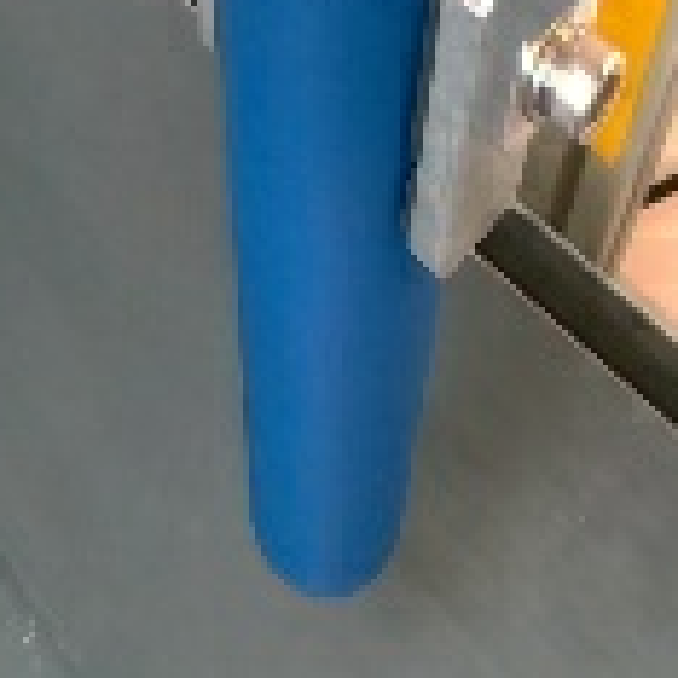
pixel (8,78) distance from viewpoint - 394 mm
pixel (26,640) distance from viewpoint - 391 mm
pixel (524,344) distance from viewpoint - 294 mm
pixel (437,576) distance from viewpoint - 307 mm
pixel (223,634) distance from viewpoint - 346 mm
